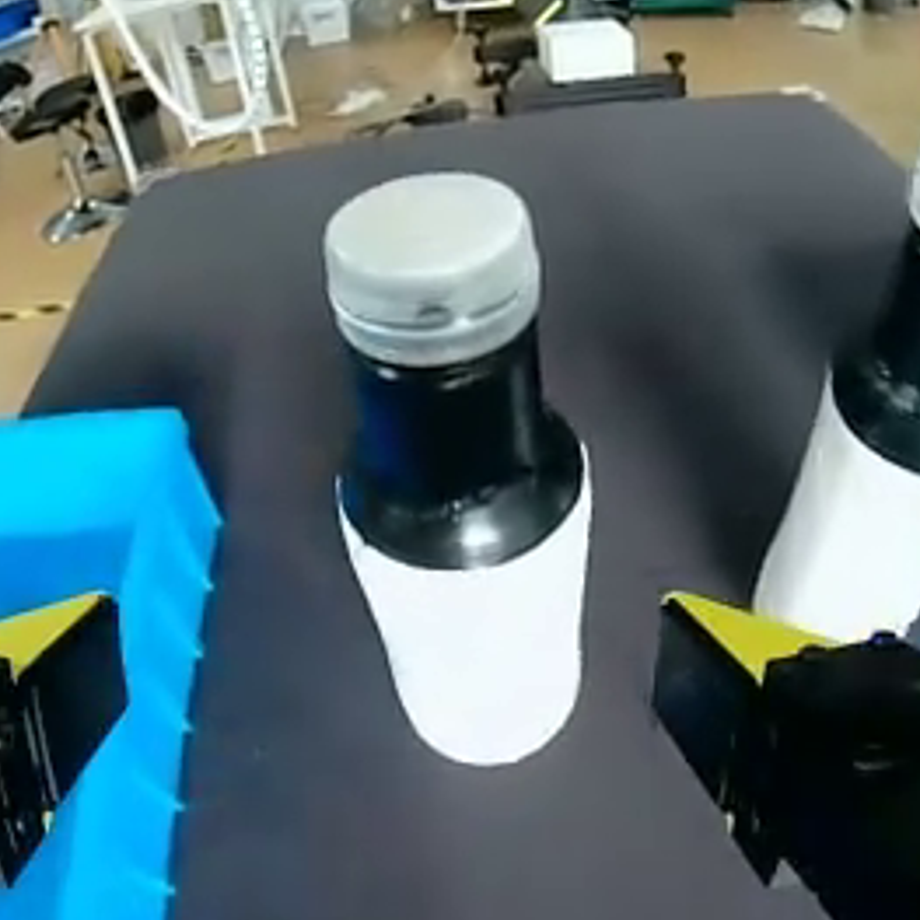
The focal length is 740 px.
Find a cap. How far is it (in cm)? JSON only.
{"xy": [428, 257], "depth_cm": 12.8}
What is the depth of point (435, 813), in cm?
22.2
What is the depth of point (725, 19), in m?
3.401
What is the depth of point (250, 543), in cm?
32.8
